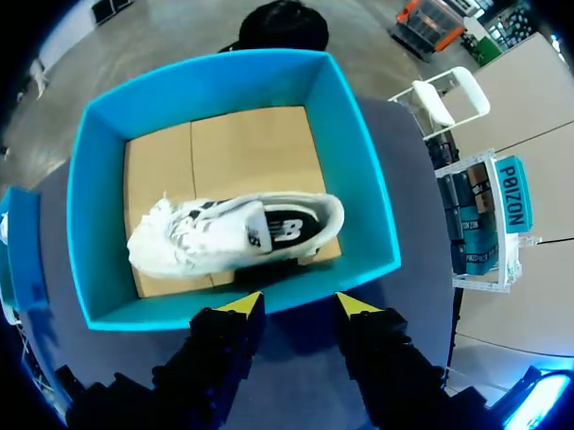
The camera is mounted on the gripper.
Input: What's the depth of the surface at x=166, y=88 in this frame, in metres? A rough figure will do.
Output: Around 0.20 metres
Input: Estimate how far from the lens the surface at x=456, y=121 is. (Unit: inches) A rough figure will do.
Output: Around 53 inches
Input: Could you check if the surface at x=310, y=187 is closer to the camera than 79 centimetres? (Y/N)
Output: Y
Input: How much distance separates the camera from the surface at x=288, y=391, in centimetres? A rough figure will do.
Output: Around 26 centimetres
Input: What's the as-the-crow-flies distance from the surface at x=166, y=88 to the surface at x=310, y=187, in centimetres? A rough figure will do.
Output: Around 28 centimetres
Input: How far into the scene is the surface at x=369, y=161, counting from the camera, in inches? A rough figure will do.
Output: Around 8 inches
